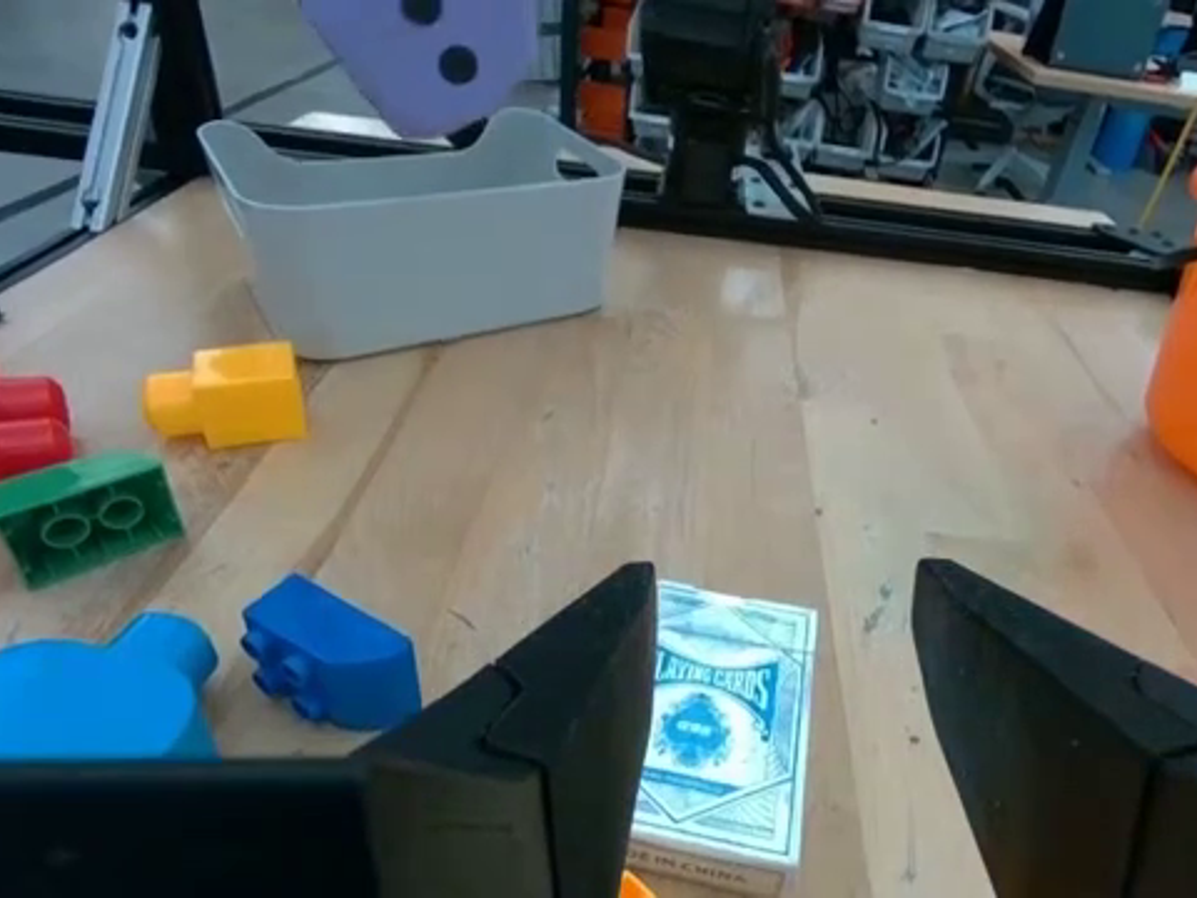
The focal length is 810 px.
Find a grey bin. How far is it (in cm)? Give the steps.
Location: (420, 248)
Edges: (244, 240), (615, 227)
Apparent size = √((615 - 244)² + (240 - 227)²) = 371 px
True size ≈ 17.9 cm
Distance from the camera = focal length × true size / apparent size = 810 × 17.9 / 371 = 39.1 cm
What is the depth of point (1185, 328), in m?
0.386
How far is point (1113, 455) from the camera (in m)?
0.416
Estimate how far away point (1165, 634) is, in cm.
31.4
